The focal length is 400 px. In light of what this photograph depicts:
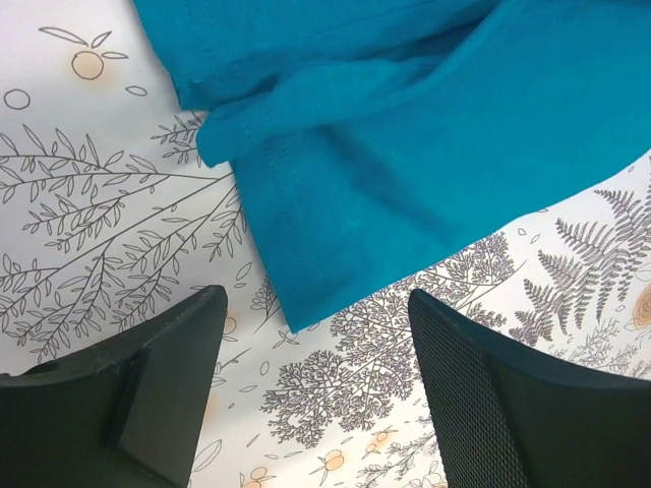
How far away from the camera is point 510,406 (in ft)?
0.229

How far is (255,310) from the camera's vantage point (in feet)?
0.556

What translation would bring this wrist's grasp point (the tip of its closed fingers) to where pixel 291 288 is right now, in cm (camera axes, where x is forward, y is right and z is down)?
(1.9, -1.0, -0.1)

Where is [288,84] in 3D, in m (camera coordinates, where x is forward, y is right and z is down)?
(0.122, -0.009, -0.050)

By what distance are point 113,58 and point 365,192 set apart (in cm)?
10.0

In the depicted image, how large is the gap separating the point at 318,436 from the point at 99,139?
17.3 centimetres

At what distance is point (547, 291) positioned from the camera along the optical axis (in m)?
0.236

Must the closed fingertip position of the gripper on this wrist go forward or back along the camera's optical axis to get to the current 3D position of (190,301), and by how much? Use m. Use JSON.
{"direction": "back", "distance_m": 0.024}

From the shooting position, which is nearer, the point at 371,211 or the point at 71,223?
the point at 71,223

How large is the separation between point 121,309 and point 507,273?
191 mm

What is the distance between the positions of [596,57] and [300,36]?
145 mm

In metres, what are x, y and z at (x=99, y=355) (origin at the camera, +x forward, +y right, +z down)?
(0.082, -0.045, 0.022)

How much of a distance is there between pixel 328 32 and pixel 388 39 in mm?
24

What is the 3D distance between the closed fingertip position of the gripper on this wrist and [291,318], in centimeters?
3.0

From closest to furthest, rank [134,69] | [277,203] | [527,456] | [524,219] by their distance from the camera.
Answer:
1. [527,456]
2. [134,69]
3. [277,203]
4. [524,219]

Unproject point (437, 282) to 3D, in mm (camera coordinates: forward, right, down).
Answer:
(201, 61, 17)

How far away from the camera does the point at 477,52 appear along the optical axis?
157 mm

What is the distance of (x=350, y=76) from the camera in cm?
13.1

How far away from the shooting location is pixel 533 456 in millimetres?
64

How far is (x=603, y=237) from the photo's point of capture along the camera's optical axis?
0.781 feet

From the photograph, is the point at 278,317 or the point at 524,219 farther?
the point at 524,219

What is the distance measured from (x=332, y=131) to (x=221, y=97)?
0.041m

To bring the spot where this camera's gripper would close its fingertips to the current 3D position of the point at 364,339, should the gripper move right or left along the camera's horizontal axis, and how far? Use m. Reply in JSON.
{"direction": "right", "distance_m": 0.025}

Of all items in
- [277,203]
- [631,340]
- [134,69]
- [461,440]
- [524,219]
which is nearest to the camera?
[461,440]

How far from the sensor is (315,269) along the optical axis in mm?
169

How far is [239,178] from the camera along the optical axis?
146 mm

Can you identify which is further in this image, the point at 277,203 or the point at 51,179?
the point at 277,203
